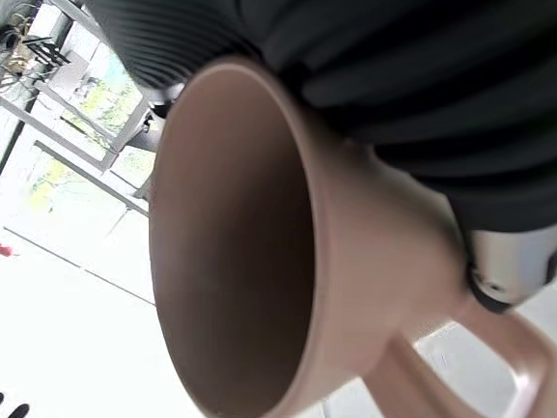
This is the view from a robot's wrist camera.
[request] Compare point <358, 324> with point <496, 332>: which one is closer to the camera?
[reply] point <358, 324>
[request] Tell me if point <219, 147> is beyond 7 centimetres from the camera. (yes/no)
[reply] yes
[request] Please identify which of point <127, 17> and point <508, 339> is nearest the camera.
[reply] point <127, 17>
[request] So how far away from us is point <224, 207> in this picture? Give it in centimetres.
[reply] 12.2
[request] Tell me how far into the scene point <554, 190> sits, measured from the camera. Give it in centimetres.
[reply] 5.2
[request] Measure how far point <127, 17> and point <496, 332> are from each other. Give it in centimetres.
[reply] 14.0
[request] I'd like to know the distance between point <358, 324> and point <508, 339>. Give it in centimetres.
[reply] 7.1
